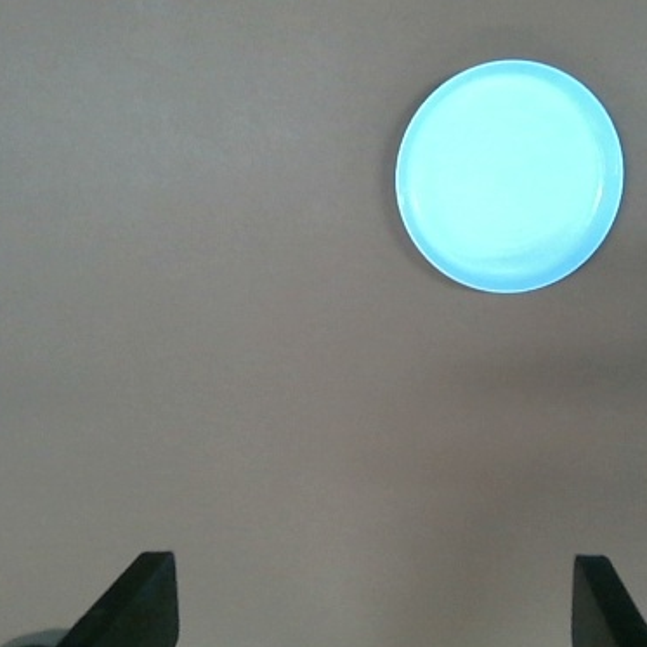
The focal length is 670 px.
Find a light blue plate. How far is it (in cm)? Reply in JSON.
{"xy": [509, 165], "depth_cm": 56.1}
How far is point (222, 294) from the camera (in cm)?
58.8
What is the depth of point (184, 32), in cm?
54.0
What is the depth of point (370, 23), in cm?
53.9
